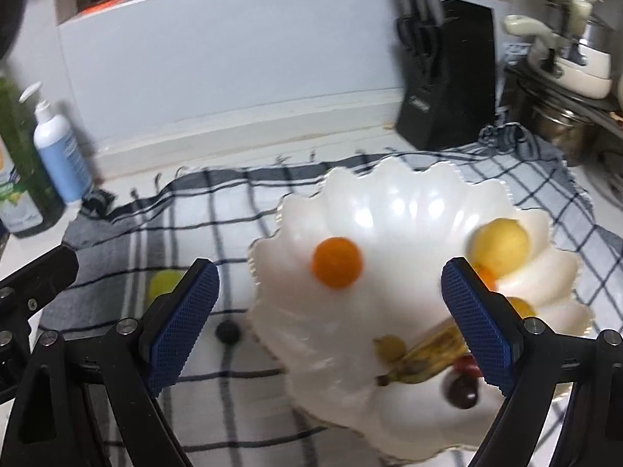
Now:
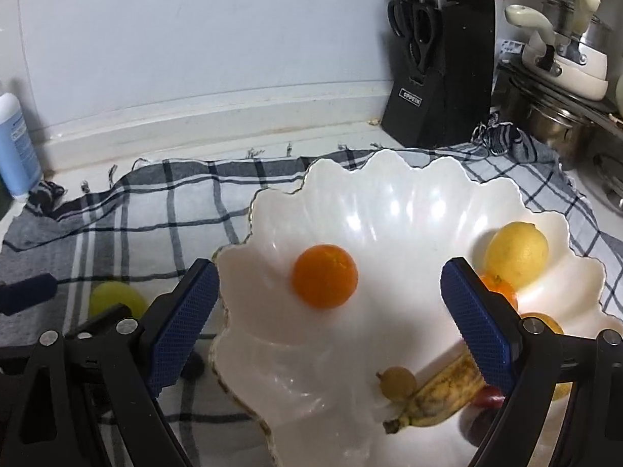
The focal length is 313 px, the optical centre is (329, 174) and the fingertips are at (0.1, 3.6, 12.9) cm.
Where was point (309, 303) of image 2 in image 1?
[324, 283]
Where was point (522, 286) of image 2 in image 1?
[503, 274]
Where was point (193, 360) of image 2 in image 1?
[231, 328]
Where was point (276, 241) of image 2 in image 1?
[299, 235]
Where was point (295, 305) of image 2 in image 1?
[312, 284]
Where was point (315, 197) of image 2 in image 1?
[330, 199]
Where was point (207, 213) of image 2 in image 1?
[243, 213]
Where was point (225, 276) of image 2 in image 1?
[258, 262]
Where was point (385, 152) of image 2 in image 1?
[390, 159]
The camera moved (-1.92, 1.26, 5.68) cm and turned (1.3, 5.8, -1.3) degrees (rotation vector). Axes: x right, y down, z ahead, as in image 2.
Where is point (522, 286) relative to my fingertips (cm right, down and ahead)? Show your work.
In image 1: (503, 274)
Lens distortion: too large to triangulate
Depth ≈ 20.0 cm
Right of the camera ≈ 15.1 cm
Down from the camera ≈ 8.8 cm
Offset = (right, down, depth) - fingertips = (15.1, 8.8, 20.0) - (0.1, 3.6, 12.9) = (15.0, 5.2, 7.1) cm
If I closed now, would that point be between the fingertips? no
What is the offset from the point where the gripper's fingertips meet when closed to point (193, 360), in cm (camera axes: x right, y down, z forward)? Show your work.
In image 1: (231, 328)
Lens distortion: too large to triangulate
Depth ≈ 16.8 cm
Right of the camera ≈ -9.1 cm
Down from the camera ≈ 12.5 cm
Offset = (right, down, depth) - fingertips = (-9.1, 12.5, 16.8) - (0.1, 3.6, 12.9) = (-9.2, 8.9, 3.9) cm
If I closed now, would that point be between the fingertips? no
